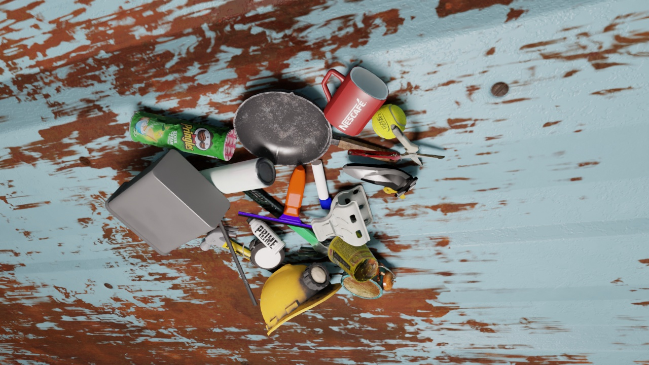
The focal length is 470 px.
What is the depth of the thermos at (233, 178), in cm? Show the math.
Opposite edges: (207, 179), (274, 165)
True size across the line of sight ≈ 15.5 cm
Size in pixels = √((274 − 207)² + (179 − 165)²) = 68 px
Distance from the camera = focal length × true size ÷ size in pixels = 470 × 15.5 ÷ 68 = 107.1 cm
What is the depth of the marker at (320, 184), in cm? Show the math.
Opposite edges: (315, 160), (327, 209)
True size across the line of sight ≈ 11.6 cm
Size in pixels = √((327 − 315)² + (209 − 160)²) = 50 px
Distance from the camera = focal length × true size ÷ size in pixels = 470 × 11.6 ÷ 50 = 109.0 cm
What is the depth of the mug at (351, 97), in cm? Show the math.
Opposite edges: (355, 66), (355, 135)
True size across the line of sight ≈ 12.9 cm
Size in pixels = 135 − 66 = 69 px
Distance from the camera = focal length × true size ÷ size in pixels = 470 × 12.9 ÷ 69 = 87.9 cm
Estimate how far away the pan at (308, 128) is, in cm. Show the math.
Opposite edges: (262, 92), (380, 150)
True size across the line of sight ≈ 27.3 cm
Size in pixels = √((380 − 262)² + (150 − 92)²) = 131 px
Distance from the camera = focal length × true size ÷ size in pixels = 470 × 27.3 ÷ 131 = 97.9 cm
